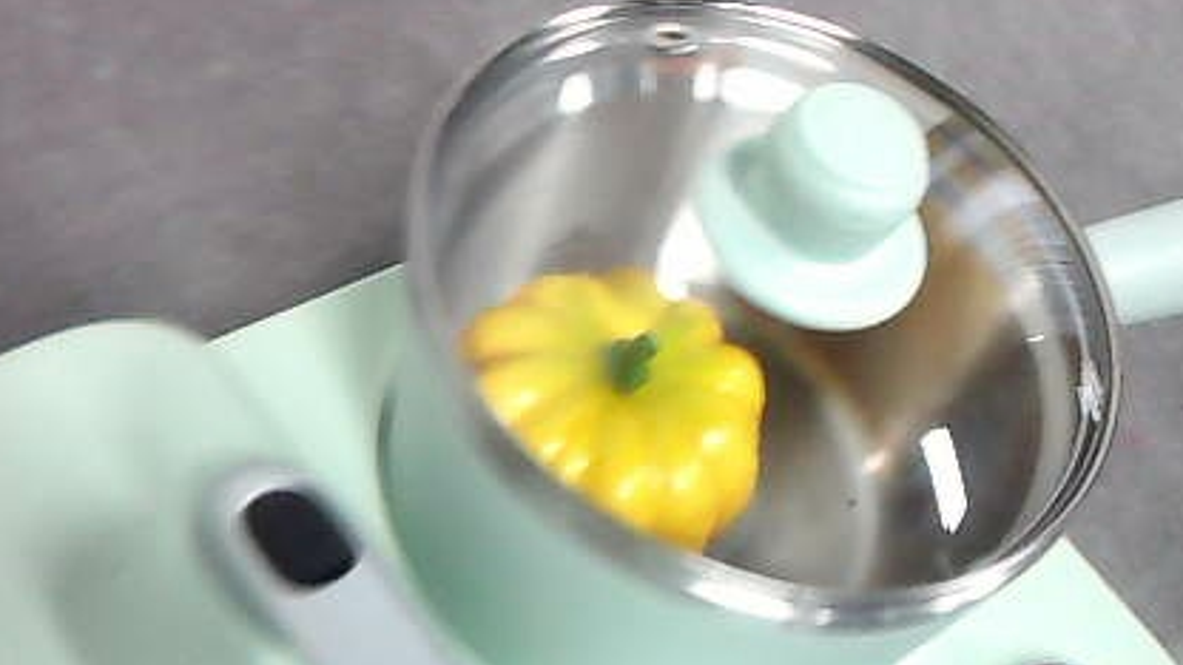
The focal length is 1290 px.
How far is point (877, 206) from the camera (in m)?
0.245
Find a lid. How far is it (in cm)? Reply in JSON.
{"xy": [709, 399], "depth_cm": 31.0}
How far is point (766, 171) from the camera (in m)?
0.251
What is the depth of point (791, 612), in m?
0.245
